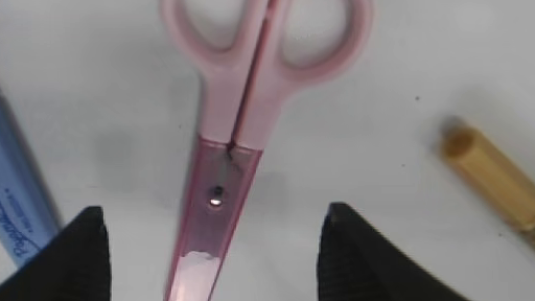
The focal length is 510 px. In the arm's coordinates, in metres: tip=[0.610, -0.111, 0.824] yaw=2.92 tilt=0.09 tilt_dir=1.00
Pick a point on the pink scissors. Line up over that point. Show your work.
Pink scissors: pixel (240, 90)
Spot straight below the gripper: (212, 162)
Error right in the image ~ 0.008 m
Error up in the image ~ 0.021 m
Image right, in the arm's axes = (cos(yaw), sin(yaw)) = (cos(2.92), sin(2.92)) = (-0.976, 0.220)
Image up, in the arm's axes = (-sin(yaw), cos(yaw)) = (-0.220, -0.976)
Move = error right * image right + error up * image up = 0.008 * (-0.976, 0.220) + 0.021 * (-0.220, -0.976) = (-0.012, -0.019) m
Target = tip + move = (0.610, -0.111) + (-0.012, -0.019) = (0.598, -0.130) m
Distance to move = sqrt((-0.012)**2 + (-0.019)**2) = 0.022 m
Already lined up (within 0.02 m)? 0.022 >= 0.02, so no
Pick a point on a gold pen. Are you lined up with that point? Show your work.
Gold pen: pixel (496, 184)
Spot straight below the gripper: (212, 162)
Error right in the image ~ 0.077 m
Error up in the image ~ -0.003 m
Image right, in the arm's axes = (cos(yaw), sin(yaw)) = (cos(2.92), sin(2.92)) = (-0.976, 0.220)
Image up, in the arm's axes = (-sin(yaw), cos(yaw)) = (-0.220, -0.976)
Move = error right * image right + error up * image up = 0.077 * (-0.976, 0.220) + (-0.003) * (-0.220, -0.976) = (-0.074, 0.020) m
Target = tip + move = (0.610, -0.111) + (-0.074, 0.020) = (0.536, -0.091) m
Distance to move = sqrt((-0.074)**2 + 0.020**2) = 0.077 m
Lined up (within 0.02 m)? 0.077 >= 0.02, so no
